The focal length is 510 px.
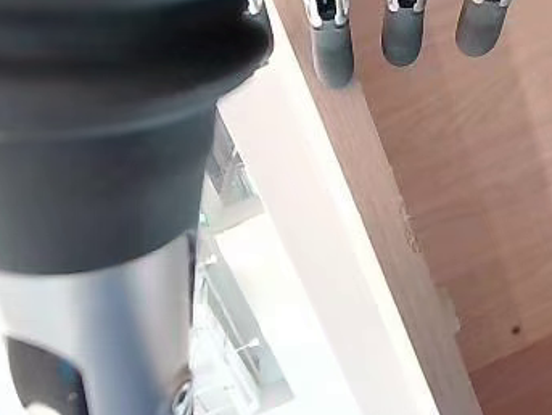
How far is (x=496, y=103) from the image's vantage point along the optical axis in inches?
15.86

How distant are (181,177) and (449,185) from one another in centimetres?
38.4

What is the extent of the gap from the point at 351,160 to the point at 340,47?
0.117ft

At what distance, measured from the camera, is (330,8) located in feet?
0.477

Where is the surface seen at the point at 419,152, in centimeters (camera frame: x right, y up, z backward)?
(11.6, 4.5, -40.6)

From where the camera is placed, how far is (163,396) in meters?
0.083

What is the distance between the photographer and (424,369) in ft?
0.590

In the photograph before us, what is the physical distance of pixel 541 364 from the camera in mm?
437

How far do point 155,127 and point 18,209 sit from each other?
0.019 meters

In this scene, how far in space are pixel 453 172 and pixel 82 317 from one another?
38.8 centimetres

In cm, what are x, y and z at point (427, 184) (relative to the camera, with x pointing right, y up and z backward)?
(12.5, 1.9, -41.4)

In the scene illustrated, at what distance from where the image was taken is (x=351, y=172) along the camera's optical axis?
0.541 ft

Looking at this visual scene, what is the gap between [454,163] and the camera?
41.2 centimetres

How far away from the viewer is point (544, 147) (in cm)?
41.6

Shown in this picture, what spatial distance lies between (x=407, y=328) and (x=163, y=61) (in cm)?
14.5

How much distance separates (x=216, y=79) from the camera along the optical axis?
0.061 metres

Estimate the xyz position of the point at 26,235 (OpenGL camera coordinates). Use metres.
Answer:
(-0.030, -0.003, -0.063)
